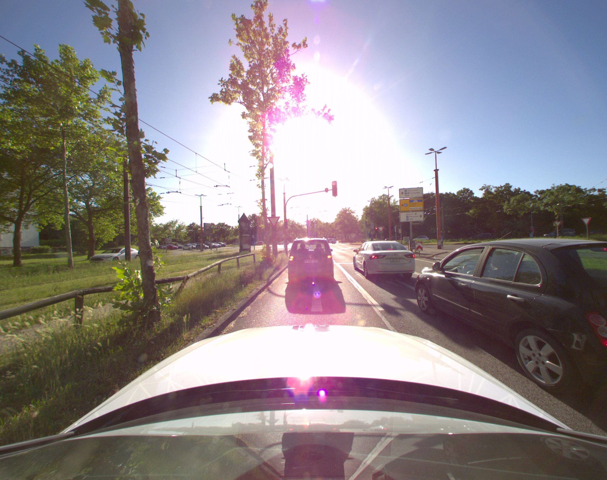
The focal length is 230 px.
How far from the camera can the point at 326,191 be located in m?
17.2

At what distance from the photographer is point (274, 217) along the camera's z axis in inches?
578

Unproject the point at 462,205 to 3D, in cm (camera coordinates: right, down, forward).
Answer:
(3987, -849, 5850)

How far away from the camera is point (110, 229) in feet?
104

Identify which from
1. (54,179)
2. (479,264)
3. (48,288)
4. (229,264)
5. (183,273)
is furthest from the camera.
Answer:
(54,179)

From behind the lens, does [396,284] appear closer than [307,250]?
Yes

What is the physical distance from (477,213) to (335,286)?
2919 inches

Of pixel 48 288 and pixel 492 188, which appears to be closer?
pixel 48 288

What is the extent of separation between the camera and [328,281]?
8.28m

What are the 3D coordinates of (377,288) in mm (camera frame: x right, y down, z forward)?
(2178, 1544, 7120)

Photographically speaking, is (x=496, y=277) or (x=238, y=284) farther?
(x=238, y=284)

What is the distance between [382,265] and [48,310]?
29.5 feet

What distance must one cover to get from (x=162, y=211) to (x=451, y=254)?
33949mm

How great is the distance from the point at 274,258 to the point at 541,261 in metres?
11.3

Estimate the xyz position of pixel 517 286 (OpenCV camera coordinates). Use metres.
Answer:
(2.44, 0.55, 2.64)

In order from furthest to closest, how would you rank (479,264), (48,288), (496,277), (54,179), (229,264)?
(54,179) → (229,264) → (48,288) → (479,264) → (496,277)

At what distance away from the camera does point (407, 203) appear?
22.2 meters

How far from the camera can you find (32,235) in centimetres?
3941

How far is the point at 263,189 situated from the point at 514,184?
75811mm

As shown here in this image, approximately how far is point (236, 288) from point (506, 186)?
7989 centimetres

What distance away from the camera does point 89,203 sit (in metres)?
27.1

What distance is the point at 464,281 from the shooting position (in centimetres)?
344

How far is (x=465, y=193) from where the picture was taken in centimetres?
6504
